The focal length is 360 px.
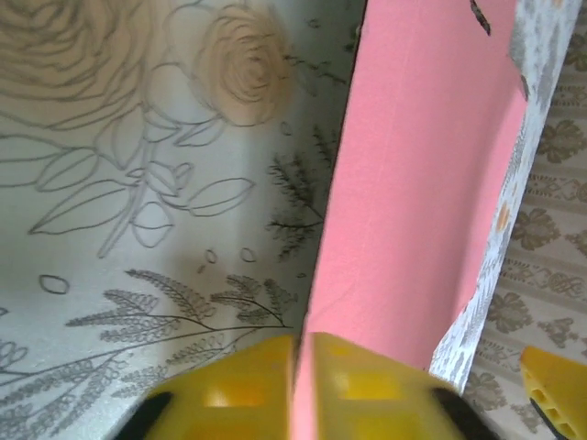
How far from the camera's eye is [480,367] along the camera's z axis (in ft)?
1.938

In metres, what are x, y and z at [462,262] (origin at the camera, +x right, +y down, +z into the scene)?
(0.133, 0.034, 0.285)

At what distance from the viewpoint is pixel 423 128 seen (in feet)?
0.496

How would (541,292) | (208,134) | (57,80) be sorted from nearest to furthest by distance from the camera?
(57,80), (208,134), (541,292)

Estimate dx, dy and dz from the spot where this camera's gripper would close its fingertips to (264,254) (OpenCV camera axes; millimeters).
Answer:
(-11, -24, 13)

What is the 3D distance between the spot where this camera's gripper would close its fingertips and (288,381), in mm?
27

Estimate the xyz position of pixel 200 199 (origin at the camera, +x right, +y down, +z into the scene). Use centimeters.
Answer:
(-2.3, -0.5, 8.4)

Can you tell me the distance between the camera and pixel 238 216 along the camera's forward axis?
95 millimetres

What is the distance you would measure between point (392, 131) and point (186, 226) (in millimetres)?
84

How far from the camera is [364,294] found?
0.492 feet

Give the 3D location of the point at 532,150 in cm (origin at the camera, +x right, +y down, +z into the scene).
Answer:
(32.5, -9.6, 48.8)

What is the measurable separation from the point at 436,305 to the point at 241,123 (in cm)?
22.2

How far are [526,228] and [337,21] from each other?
1.922 ft

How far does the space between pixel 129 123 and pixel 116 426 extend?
2.67 inches

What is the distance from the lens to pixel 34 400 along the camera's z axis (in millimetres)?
66

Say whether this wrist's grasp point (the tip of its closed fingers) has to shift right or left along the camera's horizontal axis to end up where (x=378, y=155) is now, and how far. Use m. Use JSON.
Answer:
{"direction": "right", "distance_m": 0.027}

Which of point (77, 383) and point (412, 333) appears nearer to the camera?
point (77, 383)

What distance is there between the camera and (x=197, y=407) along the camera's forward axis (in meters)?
0.060

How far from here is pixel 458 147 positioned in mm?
193

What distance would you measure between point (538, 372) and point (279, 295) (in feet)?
0.809

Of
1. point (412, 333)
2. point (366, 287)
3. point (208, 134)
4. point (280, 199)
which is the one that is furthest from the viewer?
point (412, 333)

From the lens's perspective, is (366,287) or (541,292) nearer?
(366,287)

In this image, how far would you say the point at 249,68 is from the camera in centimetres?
8.5

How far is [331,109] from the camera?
0.114 meters

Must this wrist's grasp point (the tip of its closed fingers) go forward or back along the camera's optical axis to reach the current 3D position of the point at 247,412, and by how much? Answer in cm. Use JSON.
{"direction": "back", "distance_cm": 3.5}

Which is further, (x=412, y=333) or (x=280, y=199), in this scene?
(x=412, y=333)

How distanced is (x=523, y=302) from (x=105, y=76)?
2.146 feet
